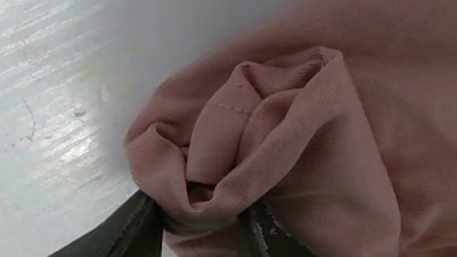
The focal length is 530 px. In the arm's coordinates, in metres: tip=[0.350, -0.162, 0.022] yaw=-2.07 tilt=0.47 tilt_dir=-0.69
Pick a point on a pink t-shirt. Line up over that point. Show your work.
Pink t-shirt: at (453, 64)
Spot straight below the gripper: (198, 198)
Offset right in the image ≈ 0.067 m
Offset up in the image ≈ 0.038 m
Image right, in the arm's axes = (cos(yaw), sin(yaw)) = (cos(-2.07), sin(-2.07)) = (-0.479, -0.878)
Image up, in the arm's axes = (-sin(yaw), cos(yaw)) = (0.878, -0.479)
Move = offset right × image right + offset up × image up = 0.067 × (-0.479, -0.878) + 0.038 × (0.878, -0.479) = (0.001, -0.077) m
New position = tip + move = (0.350, -0.162) + (0.001, -0.077) = (0.351, -0.239) m
Distance to move = √(0.001² + (-0.077)²) = 0.077 m
Already lined up (within 0.02 m)? 0.077 ≥ 0.02, so no
